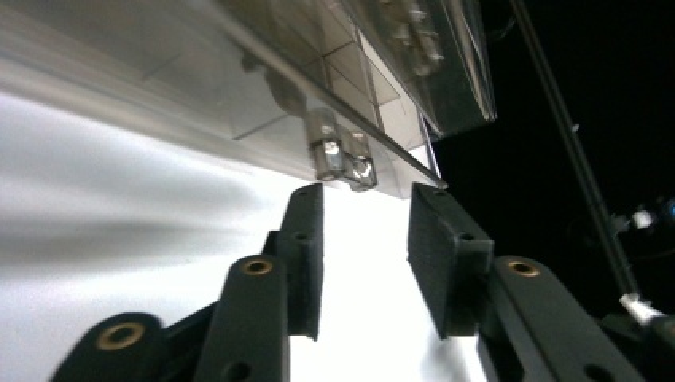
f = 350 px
Along the camera's viewing axis, the surface at column 32, row 236 is 83mm out.
From the viewpoint of this photo, the surface at column 565, row 26 is 1196mm away.
Relative to the surface at column 53, row 123, the surface at column 459, row 80 is further back by 57mm.
Measured from the camera, the surface at column 26, row 338 is 77mm away.
The photo places the surface at column 282, row 357 at a depth of 48mm.
The surface at column 624, row 215 sits 1072mm from the camera.
